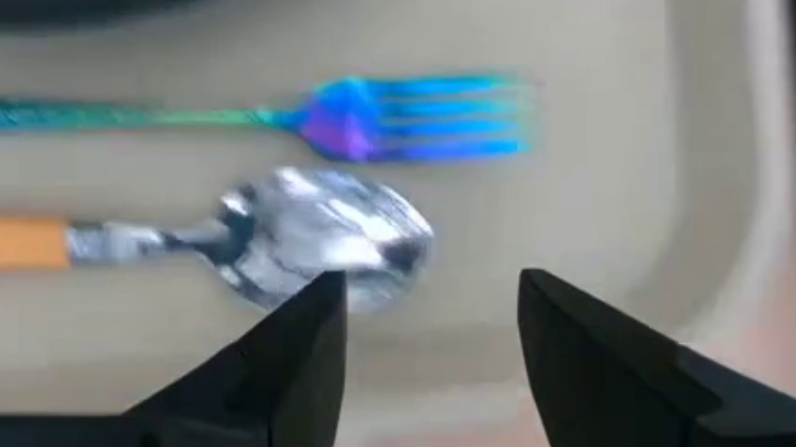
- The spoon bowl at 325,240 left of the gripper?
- yes
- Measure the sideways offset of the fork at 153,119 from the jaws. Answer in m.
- Best guess: 0.074 m left.
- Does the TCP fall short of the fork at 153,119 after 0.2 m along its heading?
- no
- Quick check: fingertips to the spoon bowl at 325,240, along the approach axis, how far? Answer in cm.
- About 6.1 cm along the axis.
